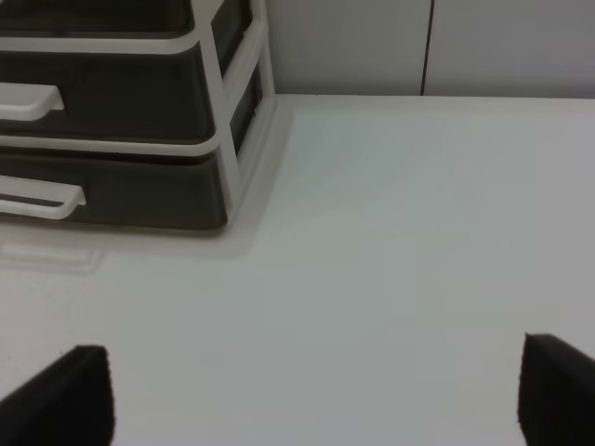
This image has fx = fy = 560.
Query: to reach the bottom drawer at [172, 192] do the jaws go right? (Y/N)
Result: N
